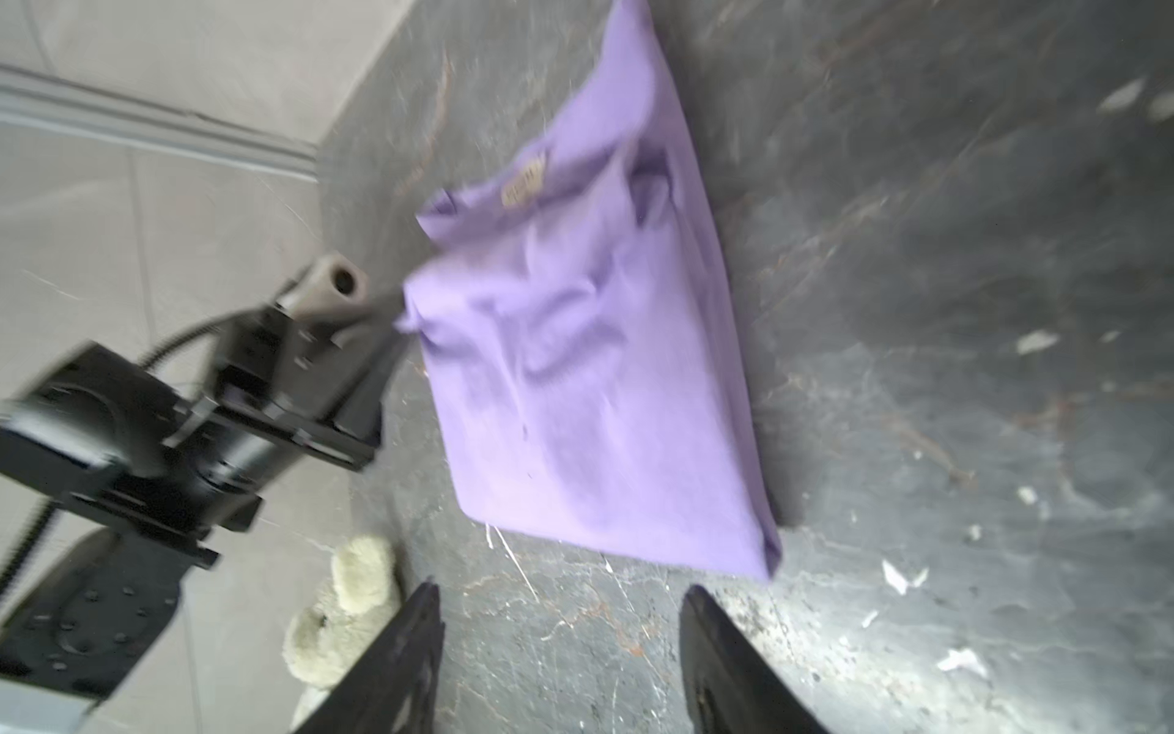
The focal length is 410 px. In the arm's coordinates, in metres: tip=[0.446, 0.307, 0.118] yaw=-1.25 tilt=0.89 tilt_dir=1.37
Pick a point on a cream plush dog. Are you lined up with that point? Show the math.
Cream plush dog: pixel (336, 628)
Spot straight below the gripper: (723, 500)
Gap right in the picture ≈ -0.356 m
Gap up in the picture ≈ -0.204 m
Picture right, in the arm's axes = (cos(yaw), sin(yaw)) = (cos(-1.25), sin(-1.25)) = (0.315, -0.949)
Picture up, in the arm's axes = (-sin(yaw), cos(yaw)) = (0.949, 0.315)
Move = gap right × picture right + gap up × picture up = -0.356 × (0.315, -0.949) + (-0.204) × (0.949, 0.315) = (-0.306, 0.274) m
New position = tip + move = (0.446, 0.307) + (-0.306, 0.274) = (0.140, 0.581) m
Length of the move = √((-0.306)² + 0.274²) = 0.411 m
Lined up (within 0.02 m)? 0.411 ≥ 0.02, so no
